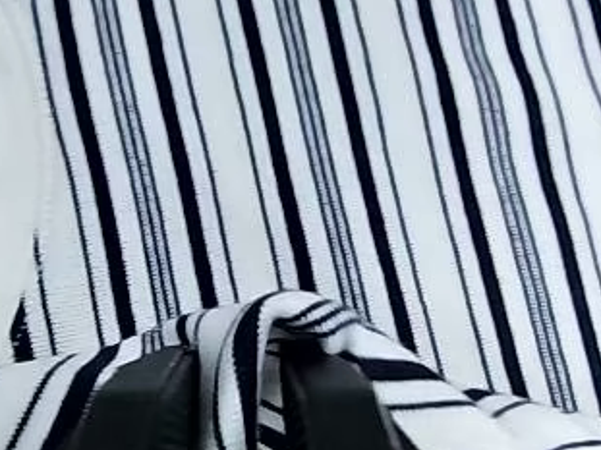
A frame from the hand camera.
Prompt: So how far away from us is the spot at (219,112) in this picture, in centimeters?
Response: 12.1cm or so.

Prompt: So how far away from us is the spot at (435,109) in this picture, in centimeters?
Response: 12.7cm or so.

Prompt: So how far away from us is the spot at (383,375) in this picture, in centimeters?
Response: 8.9cm or so.

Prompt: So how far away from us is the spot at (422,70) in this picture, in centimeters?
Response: 12.8cm or so.

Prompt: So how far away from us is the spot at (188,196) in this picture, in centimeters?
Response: 11.6cm or so.

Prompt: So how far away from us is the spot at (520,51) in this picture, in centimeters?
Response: 13.2cm or so.

